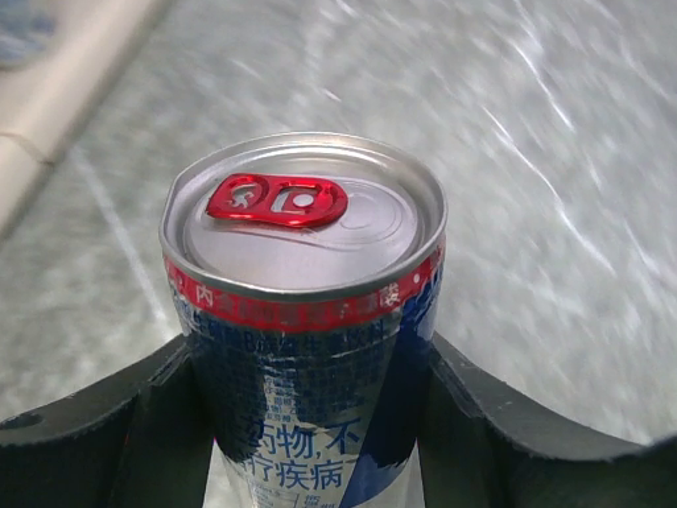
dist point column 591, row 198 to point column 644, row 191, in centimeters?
3.4 cm.
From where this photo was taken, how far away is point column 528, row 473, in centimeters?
5.5 cm.
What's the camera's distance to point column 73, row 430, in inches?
2.7 in.
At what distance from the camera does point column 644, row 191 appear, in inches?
12.0 in.
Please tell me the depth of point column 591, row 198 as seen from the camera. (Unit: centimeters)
30.2 cm.
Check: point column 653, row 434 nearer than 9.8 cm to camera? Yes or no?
No.
